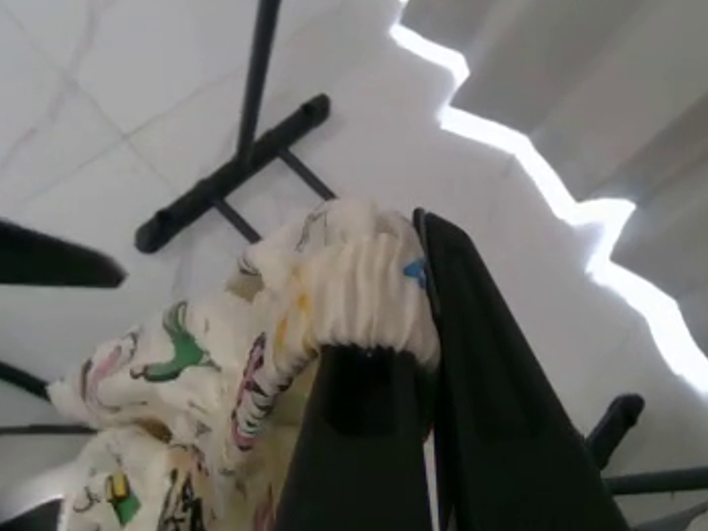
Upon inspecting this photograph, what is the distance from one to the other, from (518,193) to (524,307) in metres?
0.210

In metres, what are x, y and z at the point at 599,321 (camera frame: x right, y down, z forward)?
(0.426, 0.096, 1.136)

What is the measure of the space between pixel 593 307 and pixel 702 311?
19.0 centimetres

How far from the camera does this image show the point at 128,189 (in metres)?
1.013

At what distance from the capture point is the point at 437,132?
118.1 cm

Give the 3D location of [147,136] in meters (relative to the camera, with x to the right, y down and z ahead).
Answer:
(-0.333, -0.208, 1.049)

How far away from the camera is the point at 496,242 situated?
44.91 inches

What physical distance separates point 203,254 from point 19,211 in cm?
27.6

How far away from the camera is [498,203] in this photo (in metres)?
1.165

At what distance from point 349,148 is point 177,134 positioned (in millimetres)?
290

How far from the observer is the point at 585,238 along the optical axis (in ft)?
3.863

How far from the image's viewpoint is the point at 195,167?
105.2cm

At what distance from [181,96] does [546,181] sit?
663mm

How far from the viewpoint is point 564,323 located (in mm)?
1120

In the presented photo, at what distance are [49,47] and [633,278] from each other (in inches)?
42.49

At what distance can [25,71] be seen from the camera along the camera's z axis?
1.028m

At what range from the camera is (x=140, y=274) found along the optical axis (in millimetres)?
975

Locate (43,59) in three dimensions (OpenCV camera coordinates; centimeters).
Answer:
(-50.1, -33.4, 104.5)
